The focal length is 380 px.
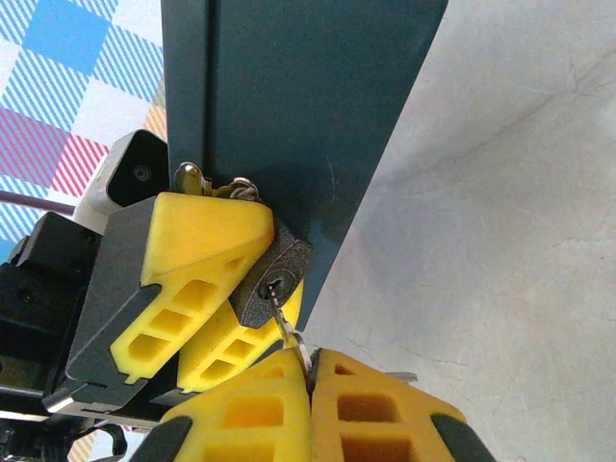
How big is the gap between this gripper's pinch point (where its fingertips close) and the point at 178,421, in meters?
0.038

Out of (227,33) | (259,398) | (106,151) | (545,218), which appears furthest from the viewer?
(106,151)

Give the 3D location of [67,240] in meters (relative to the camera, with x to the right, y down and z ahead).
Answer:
(-0.089, 0.003, 0.142)

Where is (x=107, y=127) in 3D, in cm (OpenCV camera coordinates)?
(-29.8, -15.9, 57.0)

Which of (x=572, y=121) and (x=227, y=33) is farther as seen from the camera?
(x=572, y=121)

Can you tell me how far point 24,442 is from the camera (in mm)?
149

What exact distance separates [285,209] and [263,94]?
0.136 ft

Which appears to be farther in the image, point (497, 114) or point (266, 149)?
point (497, 114)

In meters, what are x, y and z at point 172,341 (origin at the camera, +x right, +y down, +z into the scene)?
(-0.039, 0.033, 0.113)

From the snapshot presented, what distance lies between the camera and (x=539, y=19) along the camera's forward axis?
185 mm

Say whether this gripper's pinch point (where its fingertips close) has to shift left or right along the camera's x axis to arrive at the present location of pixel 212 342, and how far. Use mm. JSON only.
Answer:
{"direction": "left", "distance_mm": 31}

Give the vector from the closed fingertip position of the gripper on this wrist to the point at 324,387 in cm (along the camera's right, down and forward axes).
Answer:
(0.3, -0.6, -2.1)

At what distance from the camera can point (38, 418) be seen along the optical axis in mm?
124

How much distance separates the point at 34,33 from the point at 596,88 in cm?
65.2

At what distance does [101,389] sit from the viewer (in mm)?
113

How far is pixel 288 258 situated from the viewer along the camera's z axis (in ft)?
0.367

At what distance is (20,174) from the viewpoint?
530mm

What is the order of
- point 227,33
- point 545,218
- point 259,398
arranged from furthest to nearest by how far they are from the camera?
point 545,218 > point 227,33 > point 259,398

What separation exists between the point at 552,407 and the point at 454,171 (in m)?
0.119

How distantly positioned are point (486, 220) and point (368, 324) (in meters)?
0.092

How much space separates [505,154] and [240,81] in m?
0.133

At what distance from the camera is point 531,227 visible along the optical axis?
15.6 centimetres

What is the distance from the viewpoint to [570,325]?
0.132 meters

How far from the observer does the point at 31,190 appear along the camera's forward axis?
0.537 m

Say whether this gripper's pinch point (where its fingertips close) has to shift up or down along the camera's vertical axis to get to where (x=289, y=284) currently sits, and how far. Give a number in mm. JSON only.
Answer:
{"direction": "up", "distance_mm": 19}

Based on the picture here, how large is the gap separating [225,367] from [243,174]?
2.67 inches

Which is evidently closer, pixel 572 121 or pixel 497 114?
pixel 572 121
